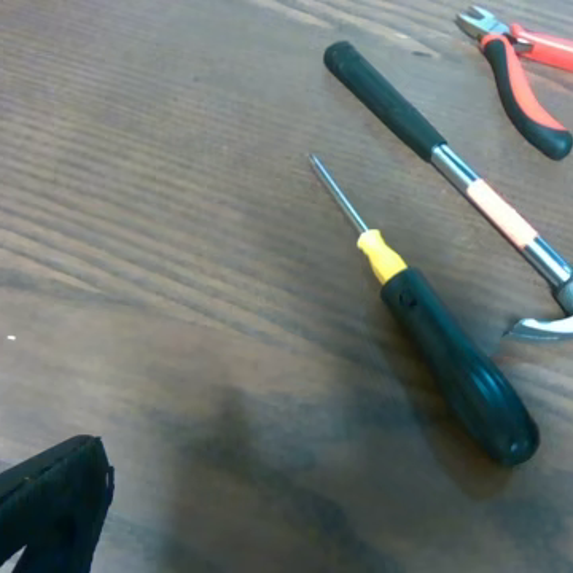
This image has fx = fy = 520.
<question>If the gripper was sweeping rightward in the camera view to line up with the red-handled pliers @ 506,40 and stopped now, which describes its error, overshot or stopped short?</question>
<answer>Stopped short.</answer>
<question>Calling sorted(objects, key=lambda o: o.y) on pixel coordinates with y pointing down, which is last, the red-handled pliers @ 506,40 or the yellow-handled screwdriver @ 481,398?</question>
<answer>The yellow-handled screwdriver.</answer>
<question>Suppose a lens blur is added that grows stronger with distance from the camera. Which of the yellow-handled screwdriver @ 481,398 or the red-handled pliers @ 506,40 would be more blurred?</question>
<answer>The red-handled pliers.</answer>
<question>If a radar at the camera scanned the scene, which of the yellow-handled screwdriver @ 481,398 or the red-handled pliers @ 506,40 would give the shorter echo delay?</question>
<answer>The yellow-handled screwdriver.</answer>
